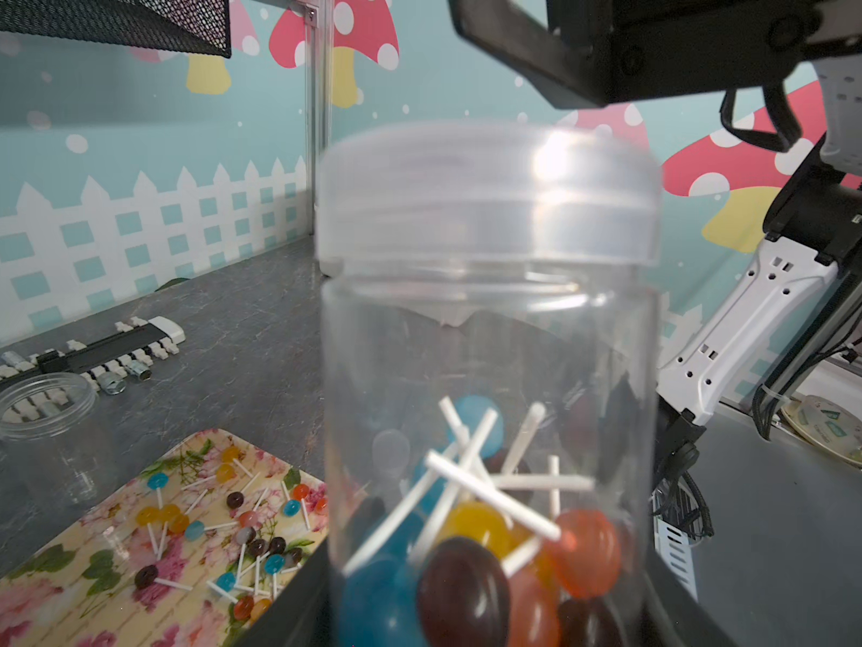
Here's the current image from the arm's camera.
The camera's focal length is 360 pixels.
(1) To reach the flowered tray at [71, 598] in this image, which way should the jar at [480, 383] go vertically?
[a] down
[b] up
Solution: [a] down
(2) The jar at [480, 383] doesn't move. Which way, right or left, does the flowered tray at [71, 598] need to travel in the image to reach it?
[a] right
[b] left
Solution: [a] right
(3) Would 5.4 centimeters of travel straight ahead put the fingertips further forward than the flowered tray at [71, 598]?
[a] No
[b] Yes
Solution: [a] No
